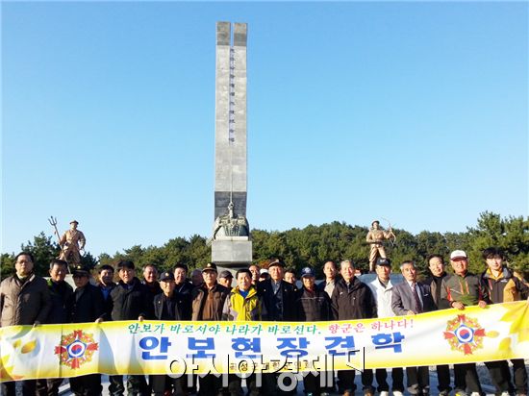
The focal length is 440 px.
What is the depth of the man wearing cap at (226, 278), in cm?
494.9
